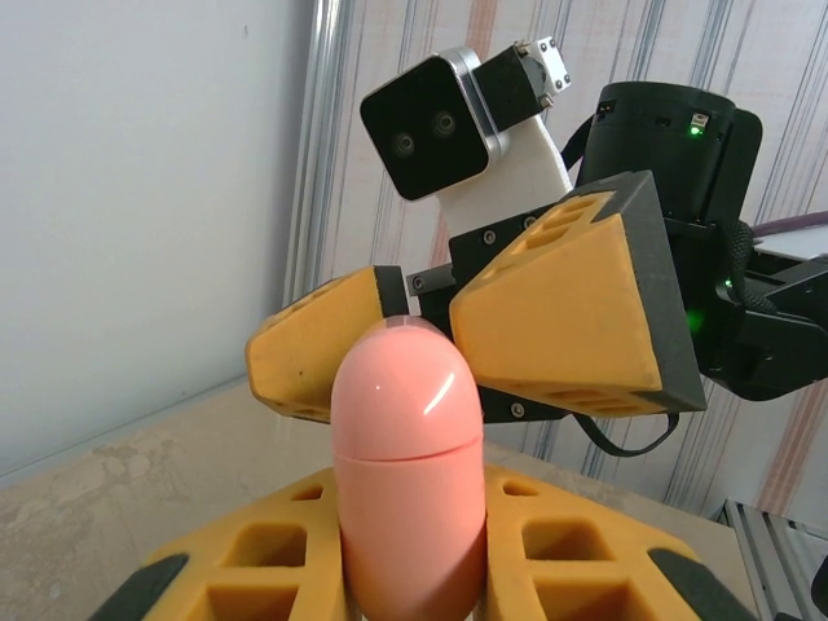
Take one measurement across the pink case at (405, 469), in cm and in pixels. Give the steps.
Actual size ~ 1.9 cm
Opposite edges: (336, 472), (482, 466)
Apparent size = sqrt((482 - 336)**2 + (472 - 466)**2) = 146 px
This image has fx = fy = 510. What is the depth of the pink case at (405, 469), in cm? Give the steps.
Distance from the camera = focal length * actual size / apparent size = 510 * 1.9 / 146 = 6.6 cm
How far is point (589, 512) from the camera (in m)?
0.070
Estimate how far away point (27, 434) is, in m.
0.608
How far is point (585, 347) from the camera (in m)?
0.091
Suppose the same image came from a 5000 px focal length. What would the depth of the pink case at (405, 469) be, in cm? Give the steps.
Distance from the camera = focal length * actual size / apparent size = 5000 * 1.9 / 146 = 65.1 cm
